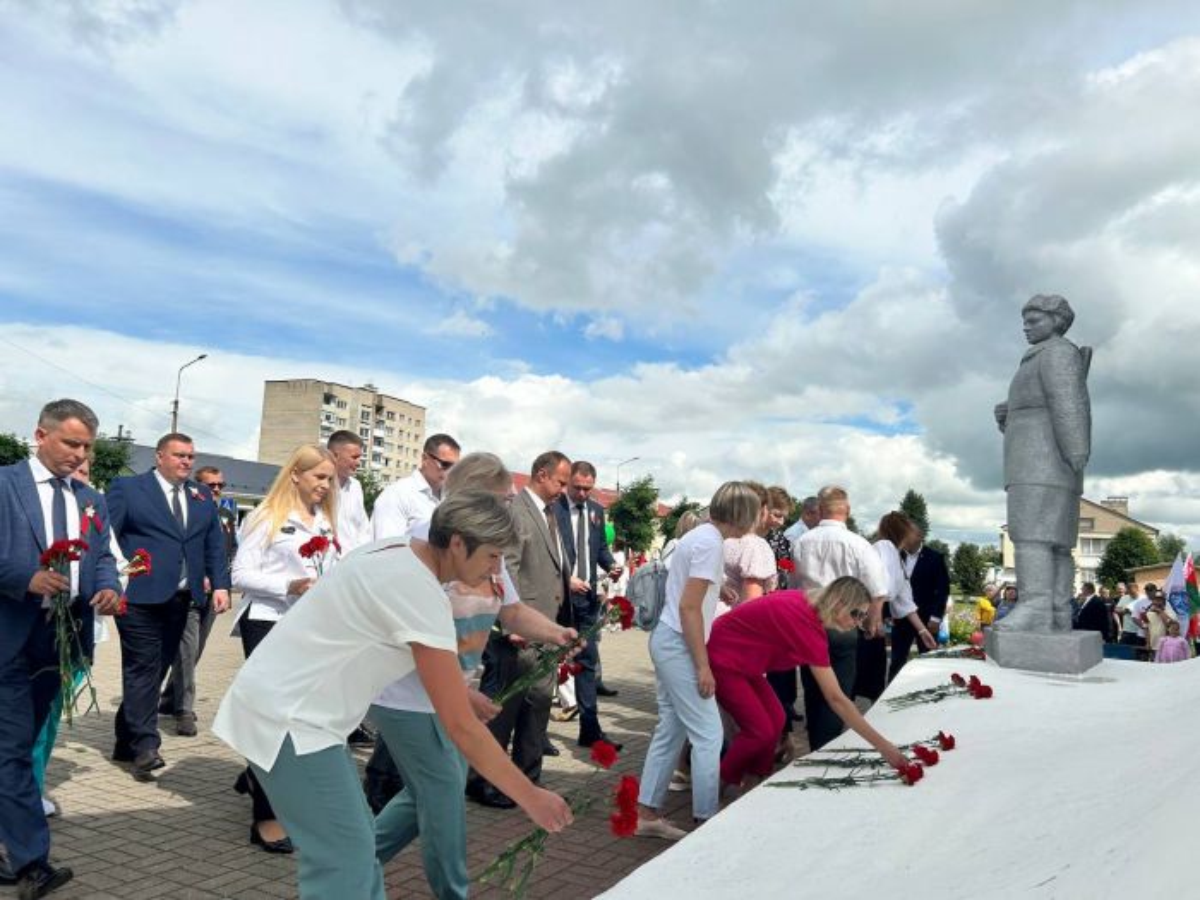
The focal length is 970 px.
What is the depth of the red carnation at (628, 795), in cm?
290.4
